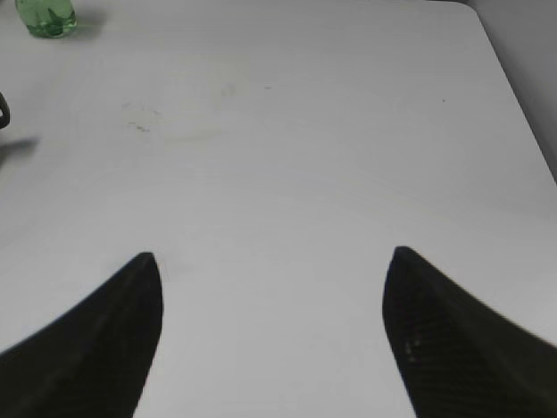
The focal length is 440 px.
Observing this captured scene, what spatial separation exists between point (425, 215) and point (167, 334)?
0.24m

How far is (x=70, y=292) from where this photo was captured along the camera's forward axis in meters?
0.34

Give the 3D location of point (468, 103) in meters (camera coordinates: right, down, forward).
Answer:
(0.210, -0.117, 0.484)

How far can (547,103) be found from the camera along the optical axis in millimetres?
473

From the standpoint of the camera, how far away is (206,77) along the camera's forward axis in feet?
1.62

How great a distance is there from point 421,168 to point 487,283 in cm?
12.4

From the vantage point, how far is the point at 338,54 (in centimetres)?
53.0

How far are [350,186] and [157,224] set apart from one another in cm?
17.6

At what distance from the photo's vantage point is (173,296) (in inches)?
13.23

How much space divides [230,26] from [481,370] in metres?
0.56

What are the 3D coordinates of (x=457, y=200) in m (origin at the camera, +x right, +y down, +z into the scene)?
(0.164, -0.008, 0.402)

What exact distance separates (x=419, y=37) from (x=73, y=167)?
1.434 ft

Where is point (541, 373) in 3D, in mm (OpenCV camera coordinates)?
(39, 25, 67)

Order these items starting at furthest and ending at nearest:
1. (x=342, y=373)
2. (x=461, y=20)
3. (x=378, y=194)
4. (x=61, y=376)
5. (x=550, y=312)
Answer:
(x=461, y=20)
(x=378, y=194)
(x=550, y=312)
(x=342, y=373)
(x=61, y=376)

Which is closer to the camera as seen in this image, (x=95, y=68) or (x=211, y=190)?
(x=211, y=190)

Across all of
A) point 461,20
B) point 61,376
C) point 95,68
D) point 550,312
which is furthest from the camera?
point 461,20

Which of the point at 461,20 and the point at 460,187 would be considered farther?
the point at 461,20

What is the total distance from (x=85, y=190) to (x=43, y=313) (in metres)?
0.11

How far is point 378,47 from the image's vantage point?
21.30 inches

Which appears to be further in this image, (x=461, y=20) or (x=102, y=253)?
(x=461, y=20)

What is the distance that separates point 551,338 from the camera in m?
0.33

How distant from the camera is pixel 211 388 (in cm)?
30.0

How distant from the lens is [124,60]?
0.51 meters
